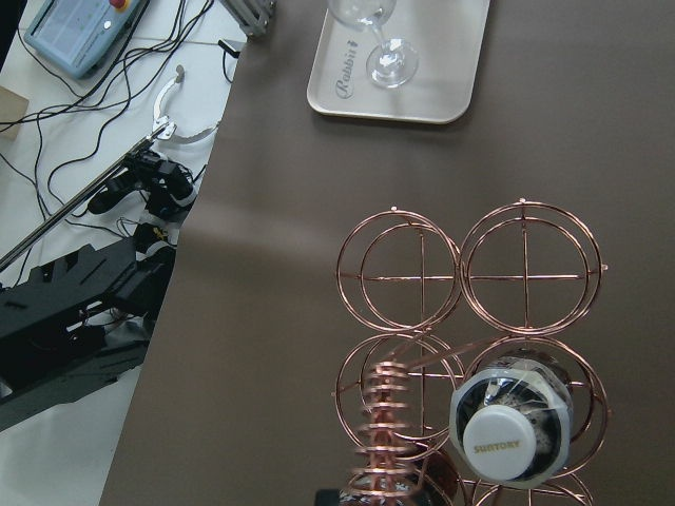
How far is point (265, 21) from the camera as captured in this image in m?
0.747

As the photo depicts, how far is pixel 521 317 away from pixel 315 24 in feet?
1.679

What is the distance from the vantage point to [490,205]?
58.9 cm

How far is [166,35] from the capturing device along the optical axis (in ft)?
3.490

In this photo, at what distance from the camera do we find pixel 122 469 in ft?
2.115

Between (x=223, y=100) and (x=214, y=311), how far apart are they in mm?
495

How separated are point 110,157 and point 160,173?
16.2 centimetres

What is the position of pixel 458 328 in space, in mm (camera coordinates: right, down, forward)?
(139, 84, 566)

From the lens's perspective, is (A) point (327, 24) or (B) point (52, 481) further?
(B) point (52, 481)

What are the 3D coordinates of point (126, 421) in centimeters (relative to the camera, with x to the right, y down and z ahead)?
(-28.6, 22.3, 66.1)

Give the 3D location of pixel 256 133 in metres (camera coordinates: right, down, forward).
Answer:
(-0.118, -0.179, 0.716)

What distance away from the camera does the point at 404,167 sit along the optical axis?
634 millimetres

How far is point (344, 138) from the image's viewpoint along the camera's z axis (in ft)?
2.197

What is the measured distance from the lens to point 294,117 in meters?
0.702

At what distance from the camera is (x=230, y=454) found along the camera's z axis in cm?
60.7

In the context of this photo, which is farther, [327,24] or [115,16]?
[115,16]

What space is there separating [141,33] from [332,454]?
3.245 feet

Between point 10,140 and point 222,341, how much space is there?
0.854m

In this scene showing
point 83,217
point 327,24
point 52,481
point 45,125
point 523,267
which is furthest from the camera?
point 45,125

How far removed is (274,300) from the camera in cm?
64.2

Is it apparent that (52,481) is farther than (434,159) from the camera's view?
Yes

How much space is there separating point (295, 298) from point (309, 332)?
1.89 inches

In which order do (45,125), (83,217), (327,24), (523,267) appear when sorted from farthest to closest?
1. (45,125)
2. (83,217)
3. (327,24)
4. (523,267)
